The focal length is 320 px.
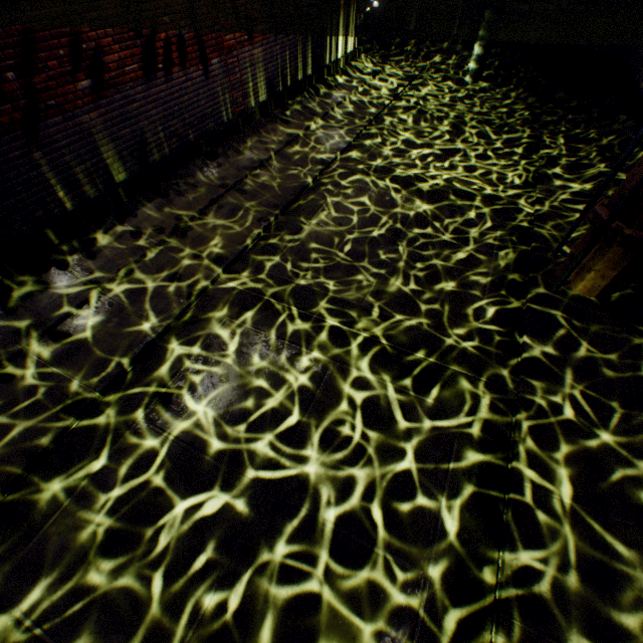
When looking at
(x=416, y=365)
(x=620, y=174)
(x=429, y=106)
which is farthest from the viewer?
(x=429, y=106)

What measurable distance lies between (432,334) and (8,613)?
568 cm

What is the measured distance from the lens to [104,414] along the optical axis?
4.12 m

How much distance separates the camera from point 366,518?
360 cm

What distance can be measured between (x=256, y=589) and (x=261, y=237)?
5.50m

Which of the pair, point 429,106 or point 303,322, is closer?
point 303,322

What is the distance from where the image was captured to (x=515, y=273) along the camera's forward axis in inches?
235

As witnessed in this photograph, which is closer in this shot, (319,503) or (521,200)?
(319,503)

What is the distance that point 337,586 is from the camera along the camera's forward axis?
3.23 metres

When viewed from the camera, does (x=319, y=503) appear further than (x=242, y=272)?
No

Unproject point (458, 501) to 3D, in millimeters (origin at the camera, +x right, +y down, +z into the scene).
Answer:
(1530, 2013, 3588)

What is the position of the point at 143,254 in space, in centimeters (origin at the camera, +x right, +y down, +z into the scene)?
(-307, -115, 554)

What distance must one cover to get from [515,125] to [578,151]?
8.31 ft

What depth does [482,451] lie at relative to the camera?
3.92m

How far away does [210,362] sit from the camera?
478 cm

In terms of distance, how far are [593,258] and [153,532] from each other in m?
7.04

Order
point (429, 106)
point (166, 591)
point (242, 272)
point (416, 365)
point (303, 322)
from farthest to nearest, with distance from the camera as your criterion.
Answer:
1. point (429, 106)
2. point (242, 272)
3. point (303, 322)
4. point (416, 365)
5. point (166, 591)

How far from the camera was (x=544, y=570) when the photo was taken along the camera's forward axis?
310 centimetres

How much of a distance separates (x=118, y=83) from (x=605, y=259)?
27.1 feet

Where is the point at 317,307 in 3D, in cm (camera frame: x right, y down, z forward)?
(-6, -23, 534)

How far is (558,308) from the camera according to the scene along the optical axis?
5.25 metres

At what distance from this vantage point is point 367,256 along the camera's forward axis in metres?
6.48

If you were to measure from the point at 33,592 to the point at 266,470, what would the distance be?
239cm
